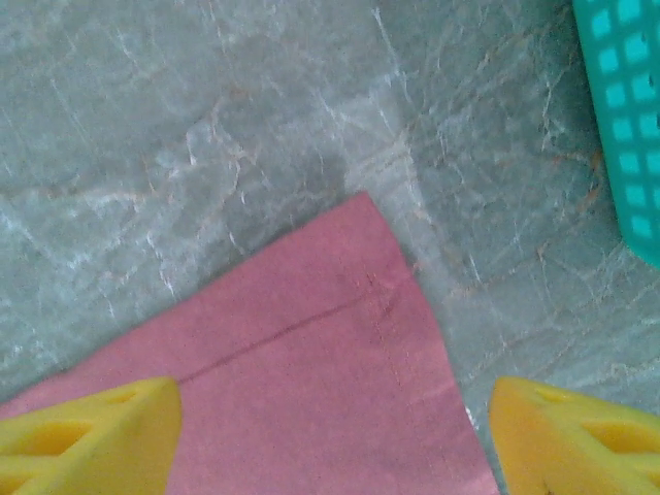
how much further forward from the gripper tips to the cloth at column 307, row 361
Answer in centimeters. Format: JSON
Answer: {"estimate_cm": 4.5}
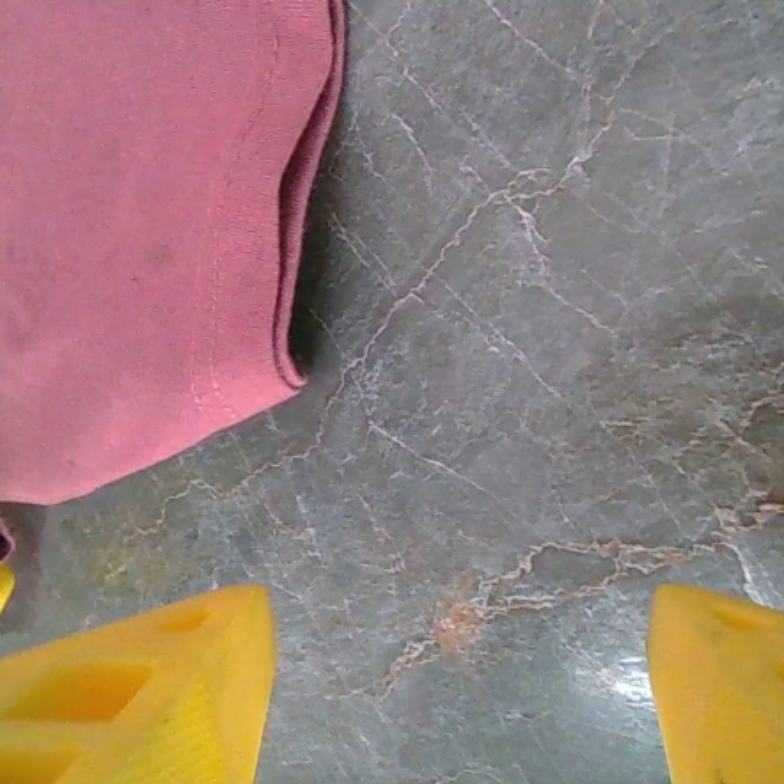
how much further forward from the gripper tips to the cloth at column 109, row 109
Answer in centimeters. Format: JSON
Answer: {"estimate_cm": 10.4}
